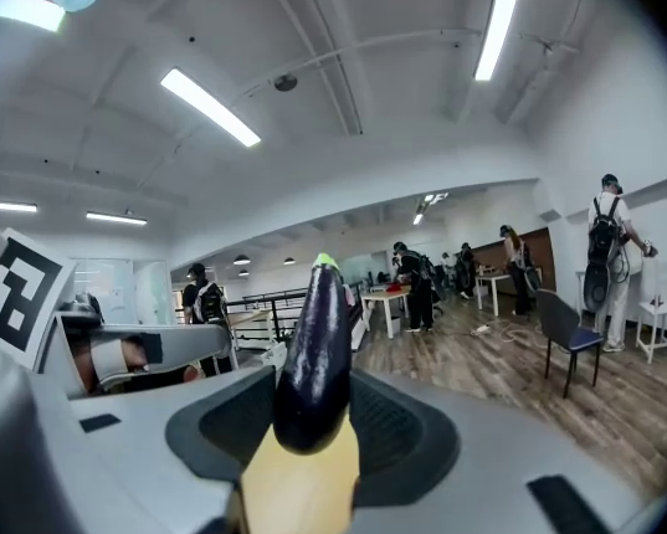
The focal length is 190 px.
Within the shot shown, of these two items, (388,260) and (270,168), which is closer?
(270,168)

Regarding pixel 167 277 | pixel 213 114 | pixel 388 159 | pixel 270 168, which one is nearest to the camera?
pixel 213 114

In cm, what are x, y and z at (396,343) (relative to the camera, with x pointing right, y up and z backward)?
(100.7, -118.1, -276.4)

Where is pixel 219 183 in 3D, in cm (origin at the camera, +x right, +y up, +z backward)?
(-250.6, 191.7, -357.5)

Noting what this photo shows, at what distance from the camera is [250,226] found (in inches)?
130.93

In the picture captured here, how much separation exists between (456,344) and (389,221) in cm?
396.5

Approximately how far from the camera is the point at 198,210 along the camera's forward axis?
12.389 feet

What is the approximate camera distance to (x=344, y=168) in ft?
9.513

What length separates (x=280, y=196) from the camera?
318.6 centimetres

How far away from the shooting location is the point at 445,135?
8.184 feet

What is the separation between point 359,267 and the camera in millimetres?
5773

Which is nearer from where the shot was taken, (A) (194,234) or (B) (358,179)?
(B) (358,179)

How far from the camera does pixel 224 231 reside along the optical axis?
11.522 ft

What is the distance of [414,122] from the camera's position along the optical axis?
2618 mm

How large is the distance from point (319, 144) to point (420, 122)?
5.721 feet

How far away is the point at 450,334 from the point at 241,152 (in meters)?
4.791

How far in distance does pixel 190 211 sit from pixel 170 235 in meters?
1.108

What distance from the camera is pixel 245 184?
339.2 centimetres

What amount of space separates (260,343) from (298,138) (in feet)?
12.873

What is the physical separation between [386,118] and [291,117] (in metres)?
1.531

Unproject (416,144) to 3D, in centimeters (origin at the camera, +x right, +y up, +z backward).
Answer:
(134.1, 193.0, -261.5)

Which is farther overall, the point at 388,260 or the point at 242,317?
the point at 388,260

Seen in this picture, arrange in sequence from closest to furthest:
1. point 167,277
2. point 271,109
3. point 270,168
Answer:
point 271,109 → point 270,168 → point 167,277
